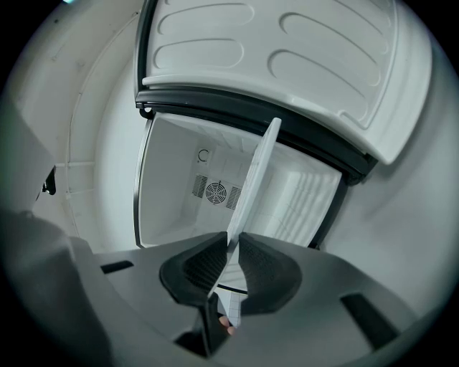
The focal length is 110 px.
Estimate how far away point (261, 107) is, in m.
0.114
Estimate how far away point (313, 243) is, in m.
0.190
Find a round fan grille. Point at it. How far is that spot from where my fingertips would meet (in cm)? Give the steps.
Where the fingertips would meet: pixel (224, 231), depth ≈ 10.7 cm
Round fan grille: pixel (216, 191), depth ≈ 41.7 cm
Forward = object depth - fingertip depth = 41.7 - 10.7 = 31.0 cm
Right of the fingertips ≈ -5.2 cm
Down from the fingertips ≈ -0.7 cm
Straight-line distance = √(forward² + right² + down²) = √(31.0² + (-5.2)² + (-0.7)²) = 31.4 cm
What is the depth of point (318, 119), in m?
0.099
